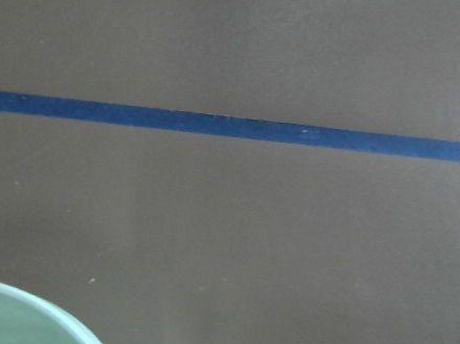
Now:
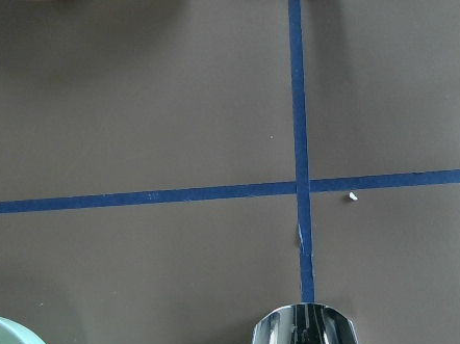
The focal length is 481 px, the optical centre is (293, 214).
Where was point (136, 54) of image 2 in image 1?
out of view
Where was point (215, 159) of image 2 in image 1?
[417, 95]
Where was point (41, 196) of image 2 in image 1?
[116, 101]
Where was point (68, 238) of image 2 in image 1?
[155, 178]
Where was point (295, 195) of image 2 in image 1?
out of view
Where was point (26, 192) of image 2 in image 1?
[91, 90]
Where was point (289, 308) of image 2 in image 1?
out of view
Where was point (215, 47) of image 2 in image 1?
out of view
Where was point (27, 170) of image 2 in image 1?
[97, 54]
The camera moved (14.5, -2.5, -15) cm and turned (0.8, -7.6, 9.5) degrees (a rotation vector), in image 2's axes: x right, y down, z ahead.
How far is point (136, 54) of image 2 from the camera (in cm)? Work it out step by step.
In image 1: out of view, so can't triangulate
Depth by eye: about 40.1 cm
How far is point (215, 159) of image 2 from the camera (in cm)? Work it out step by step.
In image 1: (417, 95)
Lens distortion: small
Without the rotation = (417, 95) rotated by (-0.8, 7.6, -9.5) degrees = (465, 72)
Shift in x = 465 - 215 = 250 px
Pixels from centre = 465 - 293 = 172 px
Depth = (focal length * move right - pixels from centre * move ahead) / shift = (481 * 14.5 - 172 * (-15)) / 250 = (6974.5 - (-2580)) / 250 = 9554.5 / 250 = 38.2 cm
